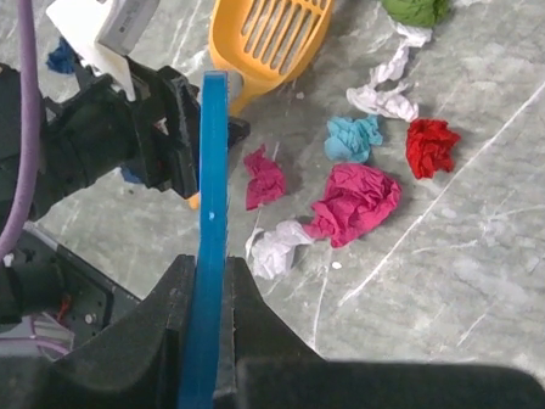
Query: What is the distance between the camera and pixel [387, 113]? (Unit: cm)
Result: It's roughly 39.0 cm from the lens.
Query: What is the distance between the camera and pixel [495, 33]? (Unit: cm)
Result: It's roughly 35.9 cm from the lens.
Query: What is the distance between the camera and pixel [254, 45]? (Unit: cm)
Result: It's roughly 46.0 cm from the lens.
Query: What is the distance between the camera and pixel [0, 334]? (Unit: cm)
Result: It's roughly 56.0 cm from the lens.
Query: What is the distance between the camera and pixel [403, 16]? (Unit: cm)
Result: It's roughly 36.1 cm from the lens.
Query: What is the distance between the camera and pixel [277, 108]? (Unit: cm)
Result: It's roughly 45.6 cm from the lens.
